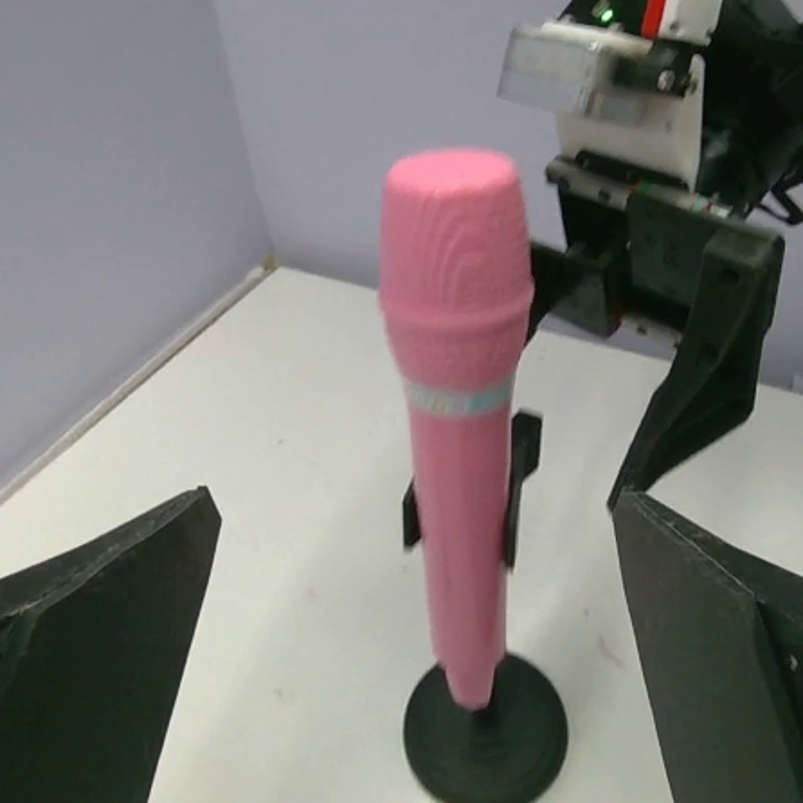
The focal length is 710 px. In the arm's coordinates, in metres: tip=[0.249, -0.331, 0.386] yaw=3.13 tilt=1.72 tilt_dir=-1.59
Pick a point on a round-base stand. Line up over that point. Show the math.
Round-base stand: pixel (488, 760)
Spot straight below the gripper: below the picture
Error right in the picture ~ 0.016 m
Error up in the picture ~ 0.092 m
Picture right, in the arm's axes = (cos(yaw), sin(yaw)) = (cos(3.13), sin(3.13)) = (-1.000, 0.012)
Picture up, in the arm's axes = (-sin(yaw), cos(yaw)) = (-0.012, -1.000)
Move = error right * picture right + error up * picture up = 0.016 * (-1.000, 0.012) + 0.092 * (-0.012, -1.000) = (-0.017, -0.092) m
New position = tip + move = (0.249, -0.331) + (-0.017, -0.092) = (0.232, -0.423) m
Distance to move = sqrt((-0.017)**2 + (-0.092)**2) = 0.094 m
Already lined up (within 0.02 m)? 0.094 >= 0.02, so no
